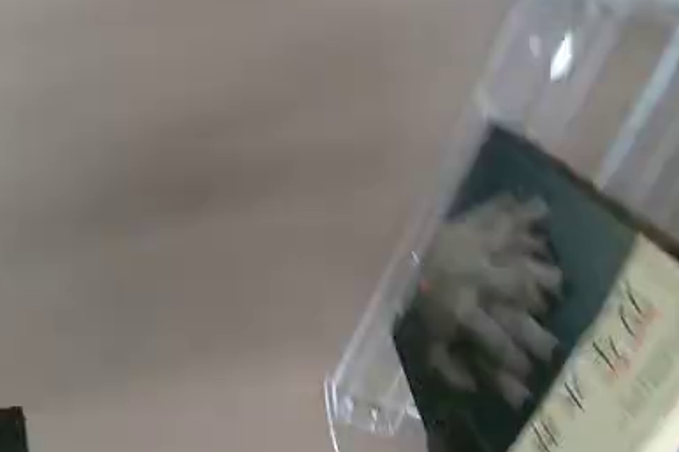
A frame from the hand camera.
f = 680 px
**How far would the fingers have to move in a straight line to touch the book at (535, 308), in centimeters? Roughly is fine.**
Something like 21 cm.

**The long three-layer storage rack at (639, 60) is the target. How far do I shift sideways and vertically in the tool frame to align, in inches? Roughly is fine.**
Go 9 in right and 4 in up.

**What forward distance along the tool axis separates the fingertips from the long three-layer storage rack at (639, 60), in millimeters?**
Estimated 259 mm.

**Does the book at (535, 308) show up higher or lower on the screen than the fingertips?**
The book at (535, 308) is higher in the image.

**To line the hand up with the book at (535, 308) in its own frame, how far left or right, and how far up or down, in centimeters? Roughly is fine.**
Shift 13 cm right and 3 cm down.

